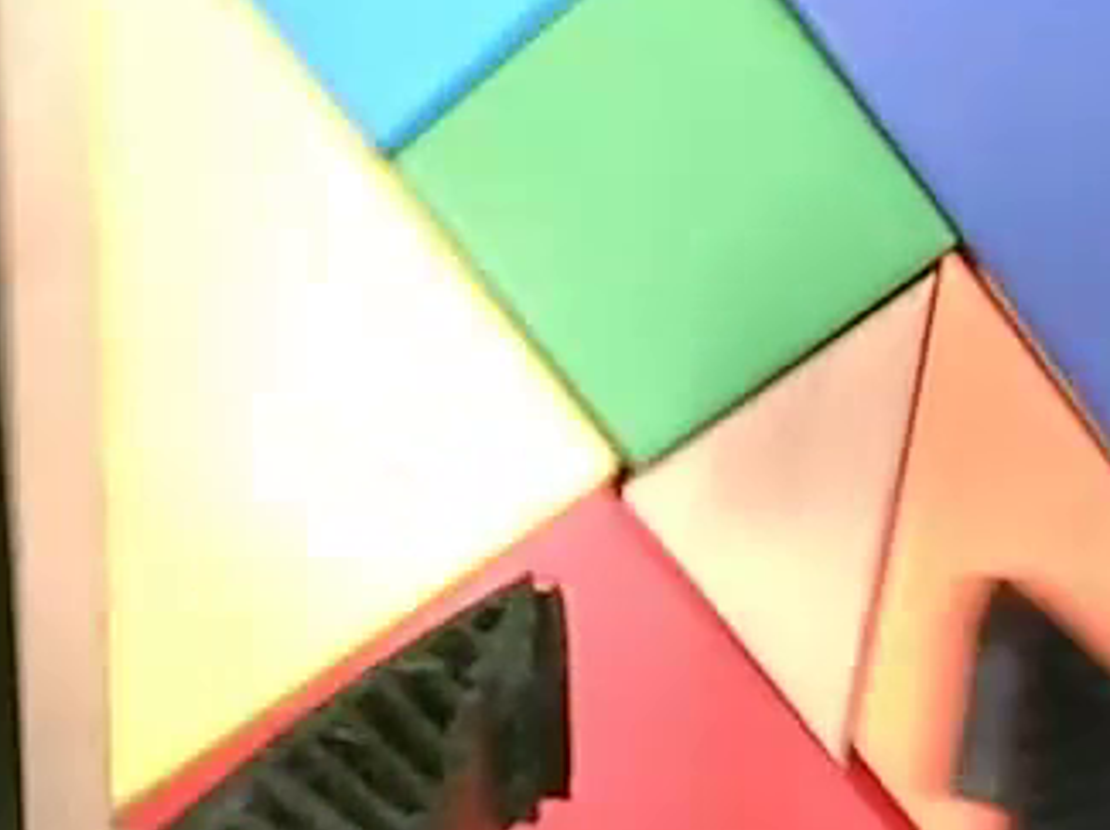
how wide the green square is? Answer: 0.037 m
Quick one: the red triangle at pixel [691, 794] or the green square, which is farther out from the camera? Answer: the red triangle
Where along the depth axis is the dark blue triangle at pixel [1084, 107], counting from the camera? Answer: 0.134 m
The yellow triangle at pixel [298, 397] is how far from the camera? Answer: 0.153 m
